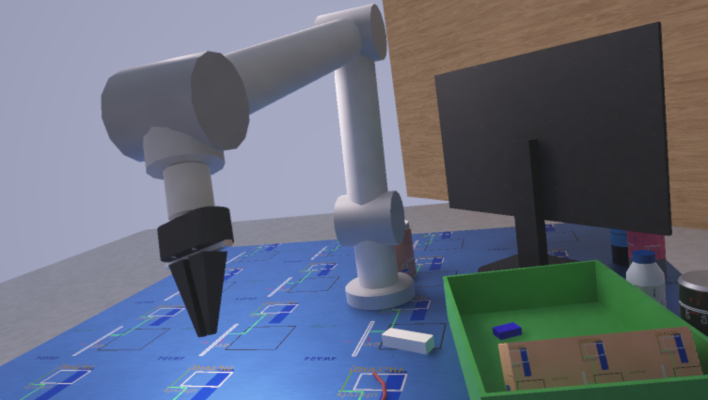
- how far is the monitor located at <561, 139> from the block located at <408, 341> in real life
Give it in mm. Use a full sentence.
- From the block located at <408, 341> to the monitor located at <561, 139> it is 470mm.
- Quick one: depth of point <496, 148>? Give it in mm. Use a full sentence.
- From the lens, point <496, 148> is about 1070mm away.
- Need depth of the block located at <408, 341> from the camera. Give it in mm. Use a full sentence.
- The block located at <408, 341> sits 776mm from the camera.
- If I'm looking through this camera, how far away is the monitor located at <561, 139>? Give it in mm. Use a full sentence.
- The monitor located at <561, 139> appears at a camera distance of 924mm.
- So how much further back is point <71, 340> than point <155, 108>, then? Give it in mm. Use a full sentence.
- With point <155, 108> set to zero depth, point <71, 340> sits at 536mm.
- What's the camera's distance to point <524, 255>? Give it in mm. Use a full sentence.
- The distance between the lens and point <524, 255> is 1028mm.
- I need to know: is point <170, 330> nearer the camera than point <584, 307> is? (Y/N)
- N
